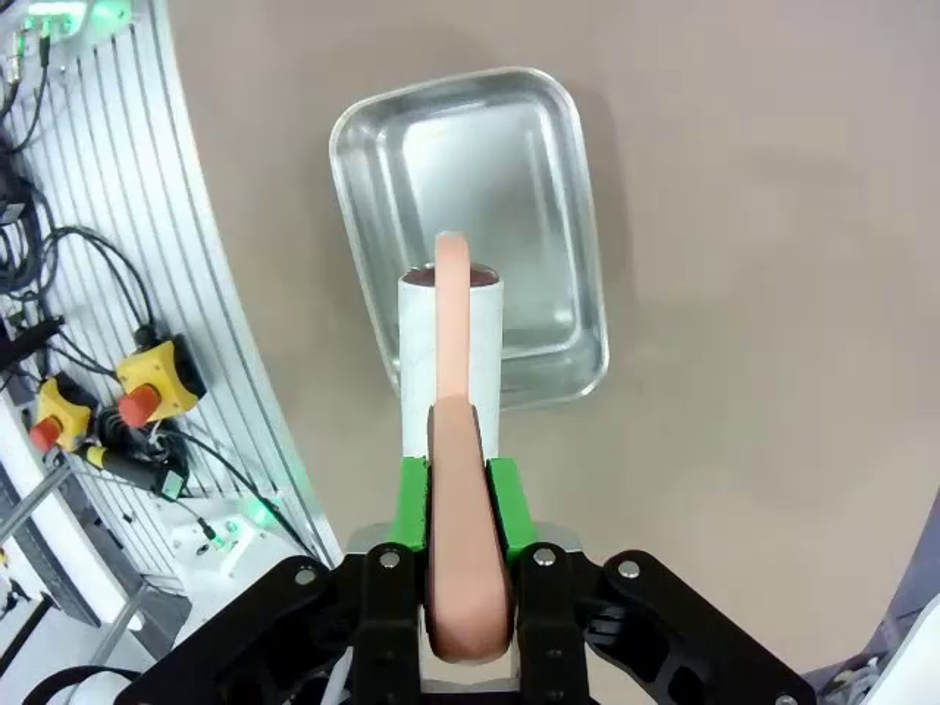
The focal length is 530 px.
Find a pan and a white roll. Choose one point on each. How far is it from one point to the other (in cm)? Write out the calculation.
Pan: pixel (536, 147), depth ≈ 29.7 cm
White roll: pixel (420, 360), depth ≈ 19.4 cm
Gap in the image plane ≈ 13.8 cm
Depth gap = 29.7 - 19.4 = 10.3 cm
Total distance = √(gap in the image plane² + depth gap²) = √(13.8² + 10.3²) = 17.2 cm
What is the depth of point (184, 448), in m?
0.613
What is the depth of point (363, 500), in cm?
42.4
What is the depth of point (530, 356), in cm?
34.7
